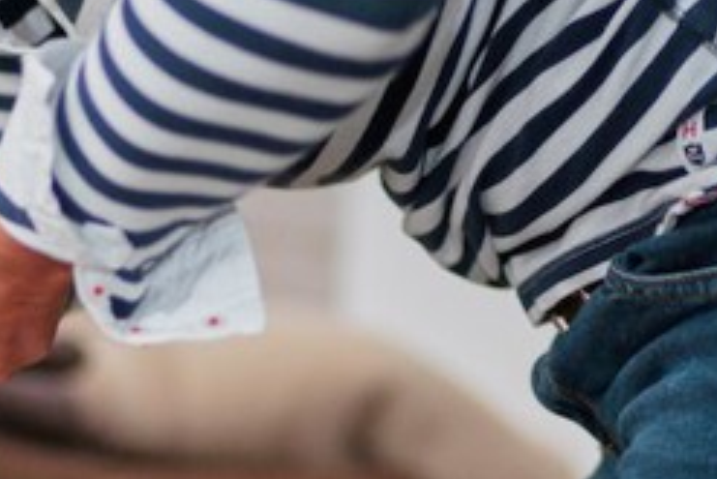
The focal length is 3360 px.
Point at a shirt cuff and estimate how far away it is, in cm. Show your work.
Location: (105, 251)
Edge pixels: (7, 129), (239, 335)
Span in the image = √((239 − 7)² + (335 − 129)²) = 310 px
True span ≈ 11.4 cm
Depth = focal length × true span ÷ span in the image = 3360 × 11.4 ÷ 310 = 123.6 cm
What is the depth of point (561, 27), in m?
1.24
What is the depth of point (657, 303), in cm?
123.2
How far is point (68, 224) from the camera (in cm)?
119.7
